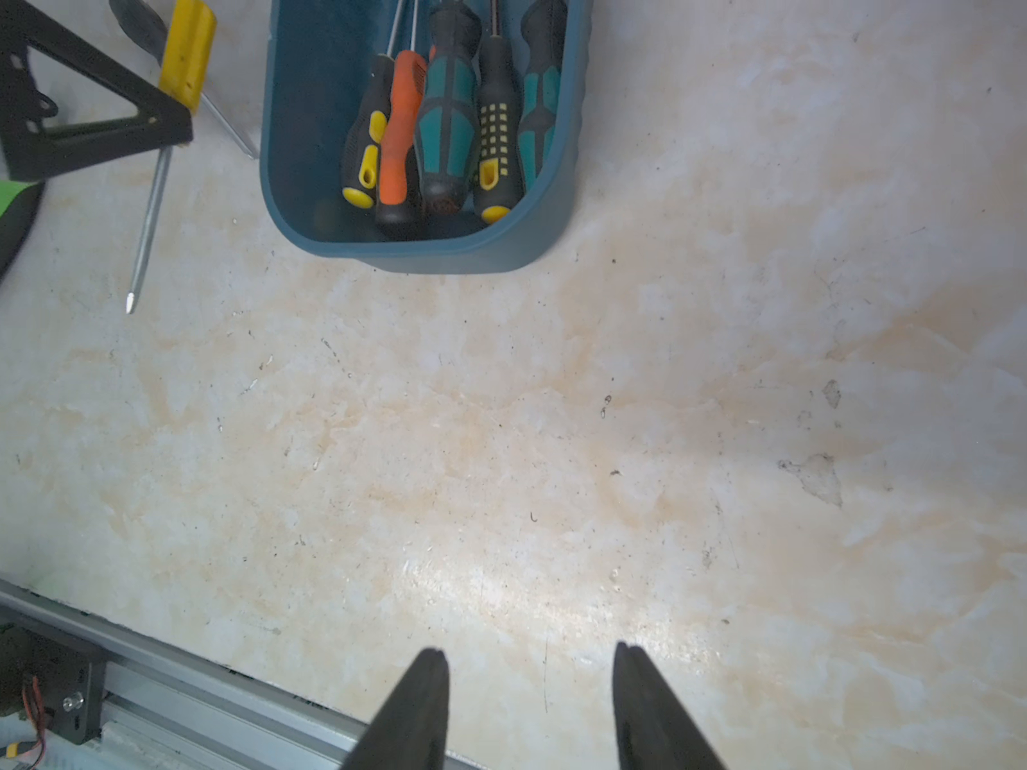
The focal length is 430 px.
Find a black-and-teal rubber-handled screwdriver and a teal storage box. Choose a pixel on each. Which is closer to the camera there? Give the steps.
Black-and-teal rubber-handled screwdriver: pixel (448, 108), depth ≈ 20.1 cm
Teal storage box: pixel (328, 36), depth ≈ 24.2 cm
Compare the depths: 20.1 < 24.2
Closer to the camera: black-and-teal rubber-handled screwdriver
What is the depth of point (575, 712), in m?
0.231
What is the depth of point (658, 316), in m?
0.223
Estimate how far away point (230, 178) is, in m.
0.319
